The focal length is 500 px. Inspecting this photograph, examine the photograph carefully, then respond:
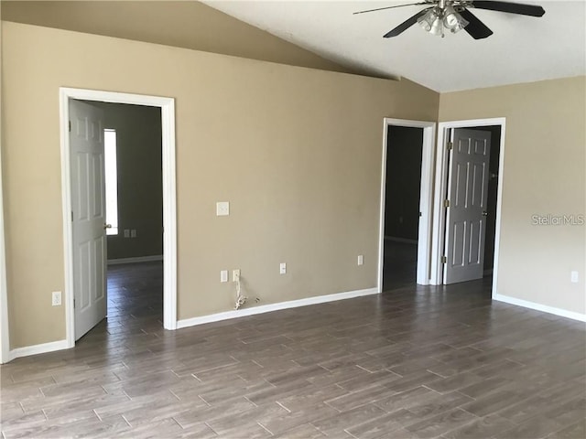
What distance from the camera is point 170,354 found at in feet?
13.1

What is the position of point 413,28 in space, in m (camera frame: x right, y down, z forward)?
(1.09, -1.73, 4.54)

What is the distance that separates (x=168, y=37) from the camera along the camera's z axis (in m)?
4.89

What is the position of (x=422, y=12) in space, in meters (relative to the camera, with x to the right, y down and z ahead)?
(0.89, -1.42, 3.44)

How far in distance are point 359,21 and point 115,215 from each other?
191 inches

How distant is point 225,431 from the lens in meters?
2.86

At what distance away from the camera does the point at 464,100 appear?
6051 millimetres

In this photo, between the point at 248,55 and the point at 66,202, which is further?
the point at 248,55

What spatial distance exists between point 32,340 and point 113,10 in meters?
2.99

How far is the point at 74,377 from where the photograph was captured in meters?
3.54

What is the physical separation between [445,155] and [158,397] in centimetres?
462

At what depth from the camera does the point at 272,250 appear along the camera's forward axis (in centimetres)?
520

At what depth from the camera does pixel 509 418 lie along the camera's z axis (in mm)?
3064

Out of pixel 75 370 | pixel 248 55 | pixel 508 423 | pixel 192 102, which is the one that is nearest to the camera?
pixel 508 423

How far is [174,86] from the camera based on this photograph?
4402 millimetres

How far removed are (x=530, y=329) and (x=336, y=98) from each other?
9.97 feet

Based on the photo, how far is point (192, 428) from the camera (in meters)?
2.88

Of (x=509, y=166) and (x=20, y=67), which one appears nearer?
(x=20, y=67)

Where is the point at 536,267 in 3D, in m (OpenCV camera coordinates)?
(2.65, 0.52, 5.46)

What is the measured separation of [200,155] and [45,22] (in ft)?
5.70

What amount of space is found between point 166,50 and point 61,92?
3.15ft

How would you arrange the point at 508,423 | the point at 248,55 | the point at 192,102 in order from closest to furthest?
the point at 508,423 → the point at 192,102 → the point at 248,55

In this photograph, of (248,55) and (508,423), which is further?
(248,55)
